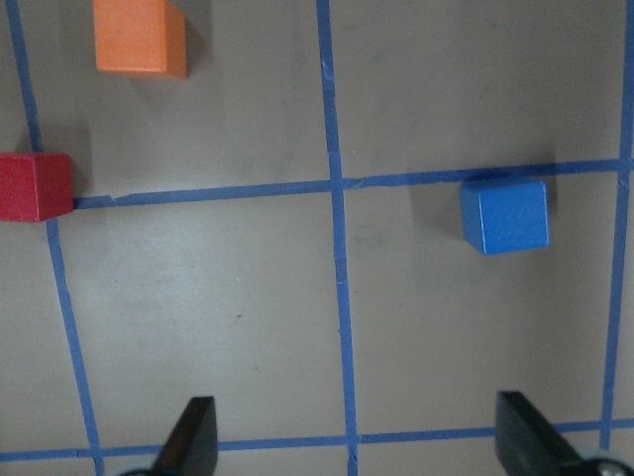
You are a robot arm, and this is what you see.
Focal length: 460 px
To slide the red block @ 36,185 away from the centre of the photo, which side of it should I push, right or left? right
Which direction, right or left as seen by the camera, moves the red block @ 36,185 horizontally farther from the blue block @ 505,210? left
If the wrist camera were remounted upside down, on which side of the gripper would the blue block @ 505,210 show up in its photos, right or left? left
